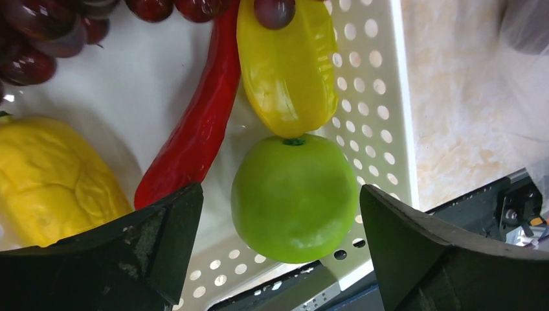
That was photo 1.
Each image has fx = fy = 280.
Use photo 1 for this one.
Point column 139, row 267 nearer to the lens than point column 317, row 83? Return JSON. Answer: {"value": true}
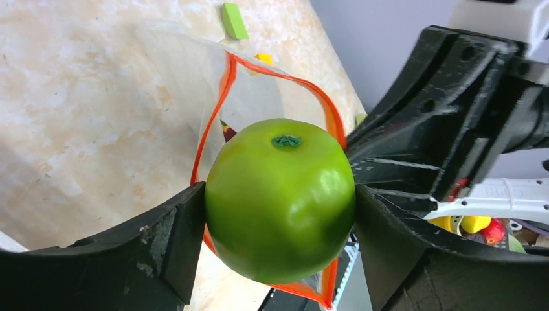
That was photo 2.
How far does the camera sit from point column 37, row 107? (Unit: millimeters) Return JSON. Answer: {"value_mm": 235}
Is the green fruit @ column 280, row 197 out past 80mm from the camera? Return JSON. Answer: {"value": true}
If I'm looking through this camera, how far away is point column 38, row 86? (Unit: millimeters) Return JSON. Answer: {"value_mm": 238}
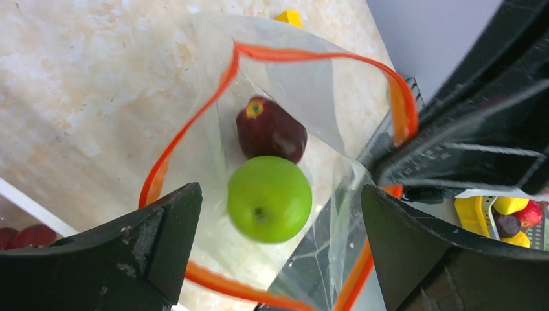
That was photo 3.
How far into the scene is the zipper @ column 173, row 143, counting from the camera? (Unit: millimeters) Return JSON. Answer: {"value_mm": 280}
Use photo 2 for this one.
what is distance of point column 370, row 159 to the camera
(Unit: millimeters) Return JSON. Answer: {"value_mm": 176}
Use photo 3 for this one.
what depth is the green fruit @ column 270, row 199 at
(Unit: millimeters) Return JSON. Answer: {"value_mm": 234}
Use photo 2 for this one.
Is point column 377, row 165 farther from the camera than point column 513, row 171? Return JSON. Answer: {"value": false}
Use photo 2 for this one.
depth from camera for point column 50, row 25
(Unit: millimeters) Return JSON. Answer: {"value_mm": 253}
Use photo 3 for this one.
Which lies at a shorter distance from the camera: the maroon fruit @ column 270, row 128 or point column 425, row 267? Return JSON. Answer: {"value": "point column 425, row 267"}
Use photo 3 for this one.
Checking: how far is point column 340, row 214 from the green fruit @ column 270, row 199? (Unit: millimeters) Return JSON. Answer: {"value_mm": 236}
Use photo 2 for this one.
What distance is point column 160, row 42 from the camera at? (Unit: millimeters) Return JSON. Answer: {"value_mm": 329}
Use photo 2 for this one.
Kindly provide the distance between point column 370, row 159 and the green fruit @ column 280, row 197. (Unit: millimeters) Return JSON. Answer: {"value_mm": 90}
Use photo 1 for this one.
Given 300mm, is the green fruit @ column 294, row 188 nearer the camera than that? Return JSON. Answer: {"value": true}
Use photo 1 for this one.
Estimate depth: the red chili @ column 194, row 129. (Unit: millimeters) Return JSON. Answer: {"value_mm": 152}
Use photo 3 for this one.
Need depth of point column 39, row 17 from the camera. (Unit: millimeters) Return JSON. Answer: {"value_mm": 221}
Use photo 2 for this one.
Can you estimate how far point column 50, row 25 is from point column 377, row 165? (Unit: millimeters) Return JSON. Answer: {"value_mm": 309}
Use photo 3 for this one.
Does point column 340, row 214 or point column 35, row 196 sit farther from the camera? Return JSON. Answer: {"value": "point column 340, row 214"}
